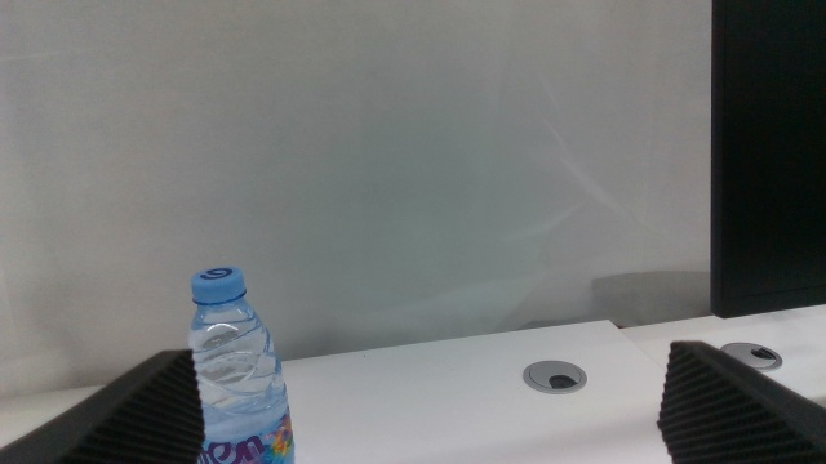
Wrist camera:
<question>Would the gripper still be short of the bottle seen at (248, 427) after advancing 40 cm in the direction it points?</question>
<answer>No</answer>
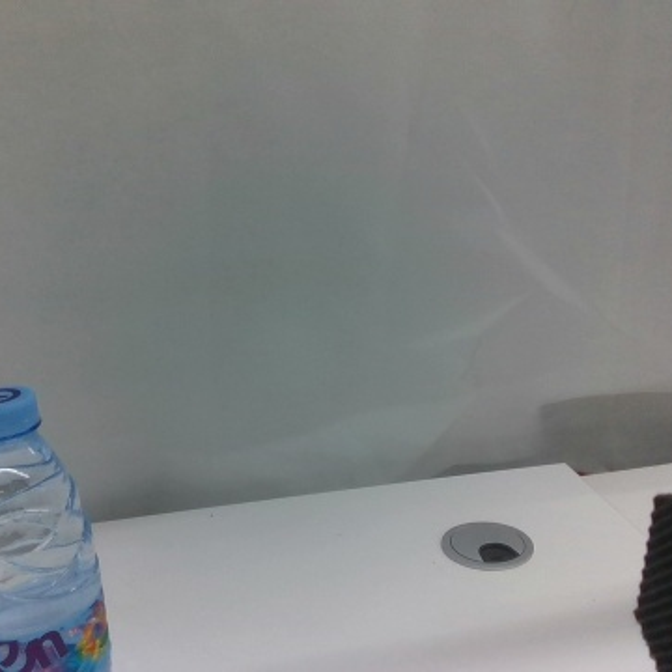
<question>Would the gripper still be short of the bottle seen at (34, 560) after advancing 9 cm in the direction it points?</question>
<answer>Yes</answer>
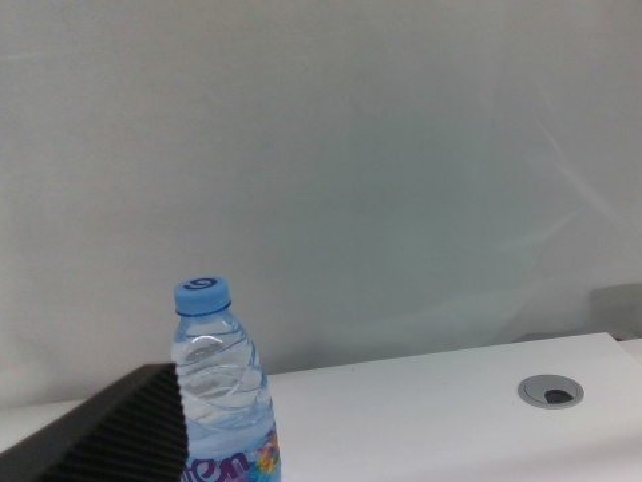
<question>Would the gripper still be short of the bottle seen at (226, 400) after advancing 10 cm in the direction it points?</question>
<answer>Yes</answer>
